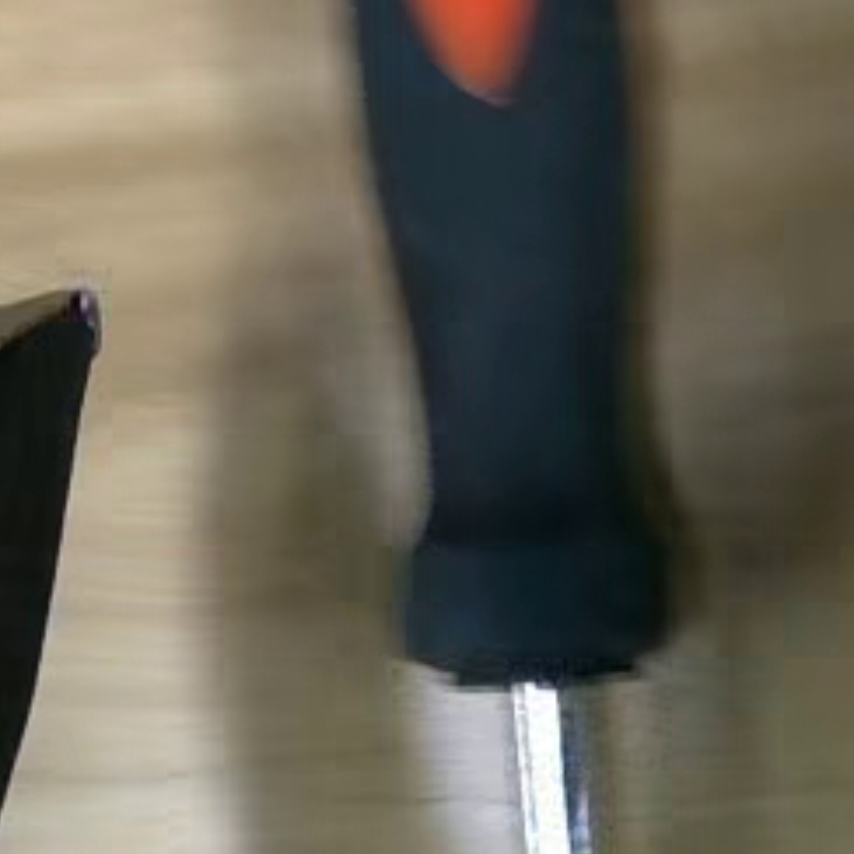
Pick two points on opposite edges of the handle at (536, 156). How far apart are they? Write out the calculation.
Physical size ≈ 2.4 cm
Endpoints: (373, 170), (638, 148)
Size in the image = √((638 − 373)² + (170 − 148)²) = 266 px
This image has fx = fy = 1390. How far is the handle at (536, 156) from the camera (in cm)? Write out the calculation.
Depth = focal length × physical size ÷ size in the image = 1390 × 2.4 ÷ 266 = 12.5 cm
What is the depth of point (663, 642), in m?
0.12
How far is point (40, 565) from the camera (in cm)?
9.6
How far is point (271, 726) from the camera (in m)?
0.12
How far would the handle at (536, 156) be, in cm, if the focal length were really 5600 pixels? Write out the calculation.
Depth = focal length × physical size ÷ size in the image = 5600 × 2.4 ÷ 266 = 50.5 cm
